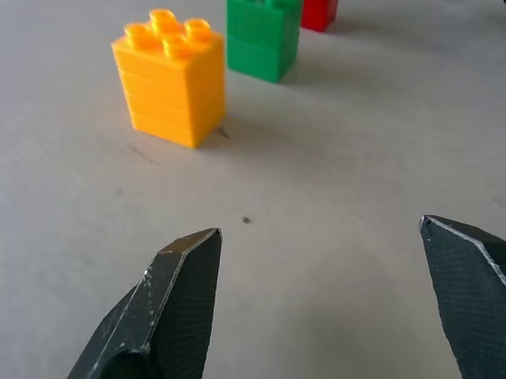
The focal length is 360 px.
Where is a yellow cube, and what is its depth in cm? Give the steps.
Position in the image: (170, 76)
Opposite edges: (120, 79), (223, 77)
Size in pixels = √((223 − 120)² + (79 − 77)²) = 103 px
True size ≈ 4.5 cm
Depth = focal length × true size ÷ size in pixels = 360 × 4.5 ÷ 103 = 15.7 cm
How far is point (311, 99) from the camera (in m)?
0.20
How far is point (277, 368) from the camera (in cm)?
10.2
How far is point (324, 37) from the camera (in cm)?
25.4
